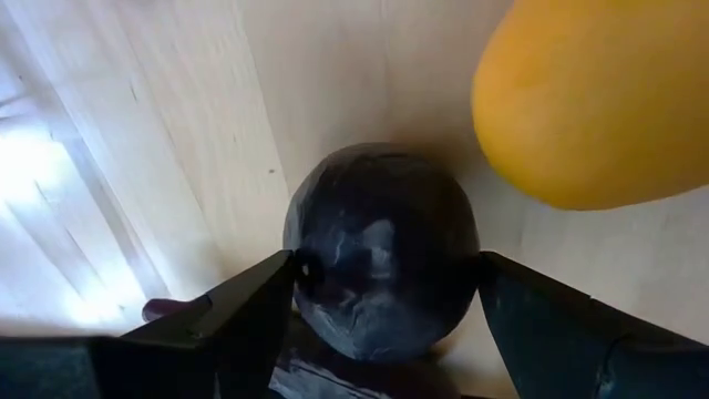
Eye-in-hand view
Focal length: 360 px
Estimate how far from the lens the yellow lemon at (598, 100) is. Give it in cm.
7.0
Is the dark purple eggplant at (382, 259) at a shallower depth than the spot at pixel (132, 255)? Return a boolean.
true
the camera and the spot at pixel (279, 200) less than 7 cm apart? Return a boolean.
false
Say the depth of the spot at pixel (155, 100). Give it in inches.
5.5
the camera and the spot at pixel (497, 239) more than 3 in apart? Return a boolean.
true
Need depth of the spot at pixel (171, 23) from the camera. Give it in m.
0.122
